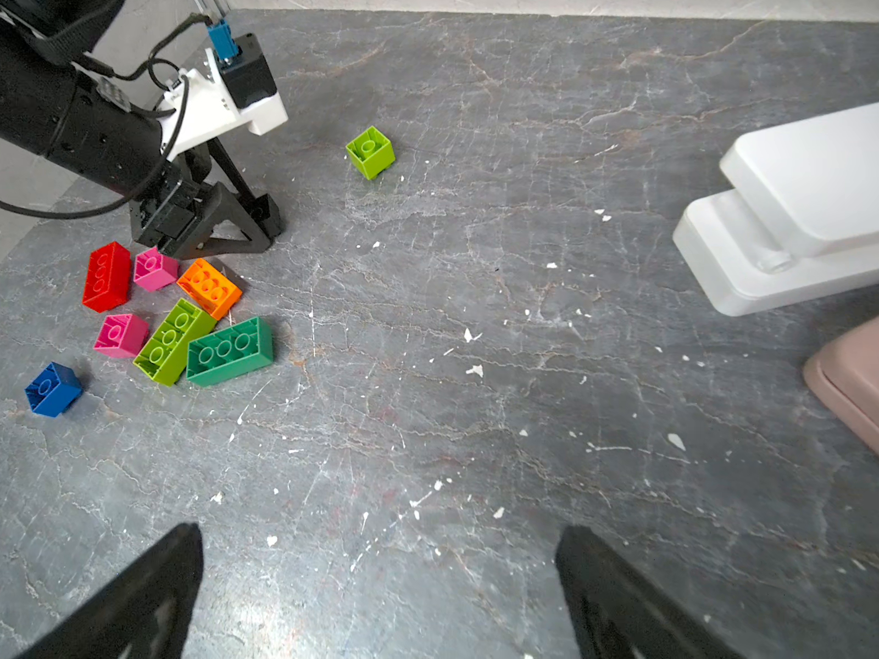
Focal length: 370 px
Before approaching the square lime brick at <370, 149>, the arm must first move 19 mm to the left and 75 mm up.
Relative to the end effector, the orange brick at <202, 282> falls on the left.
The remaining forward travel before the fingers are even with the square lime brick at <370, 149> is 306 mm.
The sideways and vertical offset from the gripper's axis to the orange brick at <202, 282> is 173 mm to the left and 28 mm down.
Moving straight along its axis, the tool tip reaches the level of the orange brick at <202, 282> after 259 mm.
